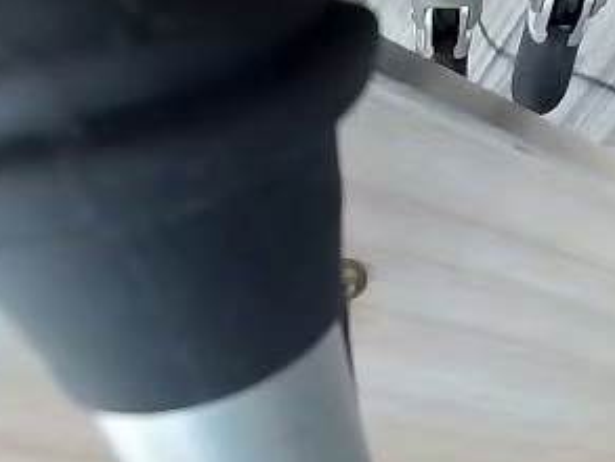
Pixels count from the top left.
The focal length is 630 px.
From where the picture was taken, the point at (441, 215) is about 0.122 m away.
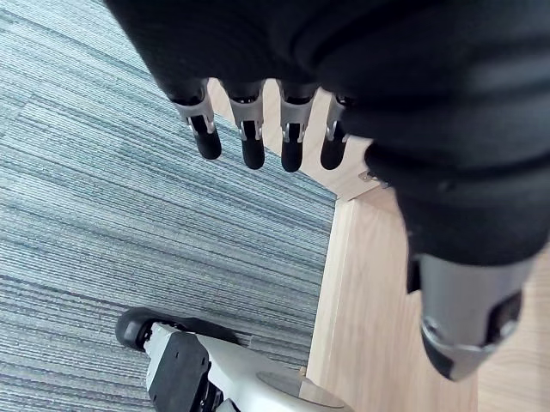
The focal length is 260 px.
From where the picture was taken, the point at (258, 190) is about 0.546 m away.
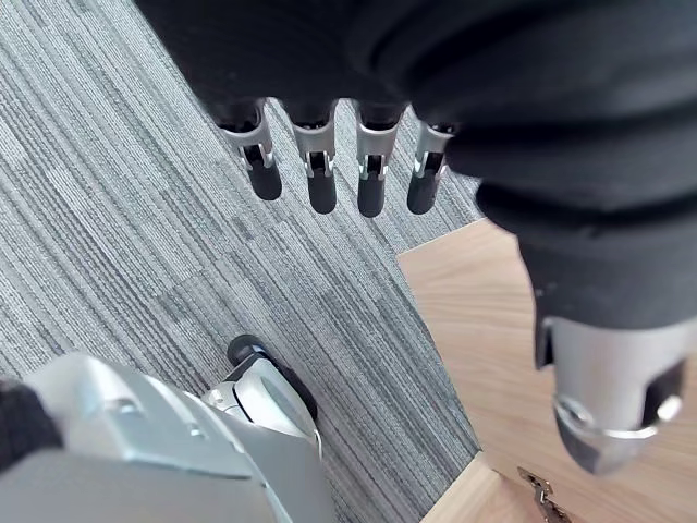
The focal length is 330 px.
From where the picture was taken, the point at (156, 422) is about 0.114 m away.
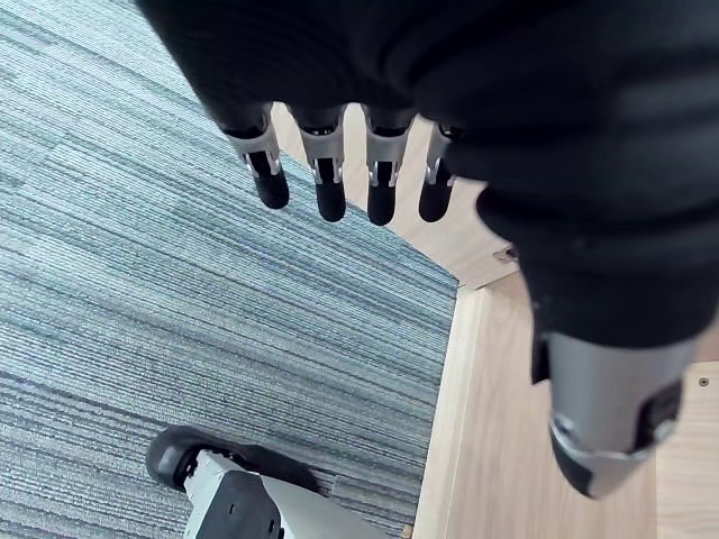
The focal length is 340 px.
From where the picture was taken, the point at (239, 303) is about 0.453 m away.
